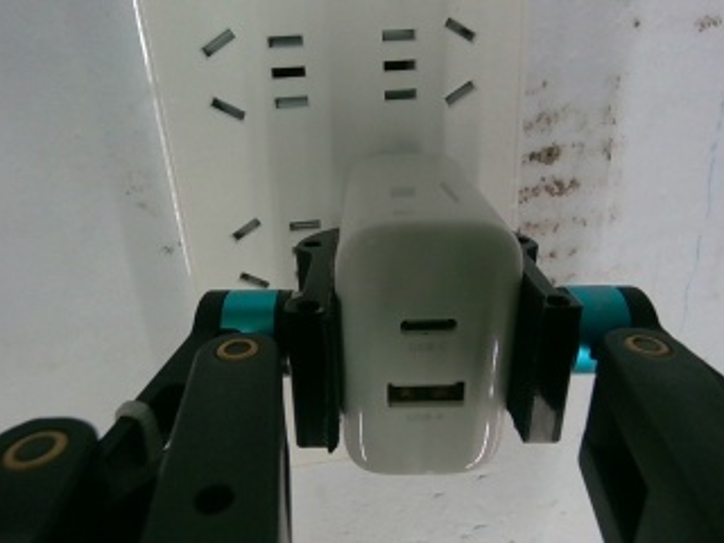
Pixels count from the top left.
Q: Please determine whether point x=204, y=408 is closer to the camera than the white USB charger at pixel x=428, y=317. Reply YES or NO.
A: YES
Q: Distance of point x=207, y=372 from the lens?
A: Approx. 70 millimeters
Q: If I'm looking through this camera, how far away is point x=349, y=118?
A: Approx. 115 millimeters
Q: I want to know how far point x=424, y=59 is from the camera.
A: Approx. 113 millimeters
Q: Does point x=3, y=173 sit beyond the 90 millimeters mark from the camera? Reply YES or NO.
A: YES
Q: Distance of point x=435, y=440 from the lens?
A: Approx. 93 millimeters
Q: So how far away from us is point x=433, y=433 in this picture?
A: Approx. 92 millimeters
